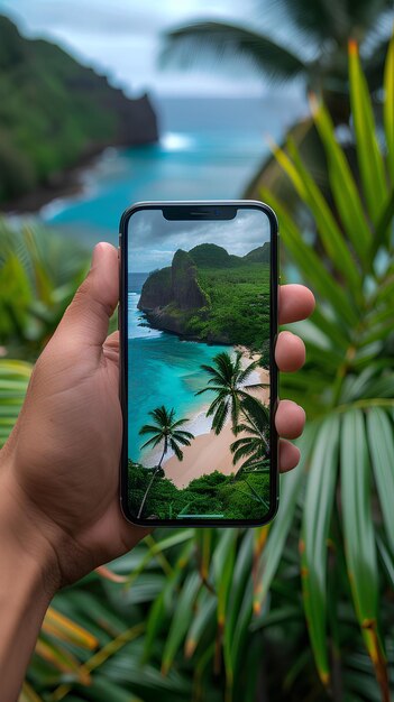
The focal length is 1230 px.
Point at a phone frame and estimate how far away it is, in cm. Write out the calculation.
Position in the image: (125, 354)
Endpoints: (199, 202), (199, 525)
Span in the image = 525 - 202 = 323 px
Physical span ~ 14.5 cm
Depth = focal length * physical span / span in the image = 1230 * 14.5 / 323 = 55.2 cm
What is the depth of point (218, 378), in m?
0.550
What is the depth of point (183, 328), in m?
0.551
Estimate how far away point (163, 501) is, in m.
0.557
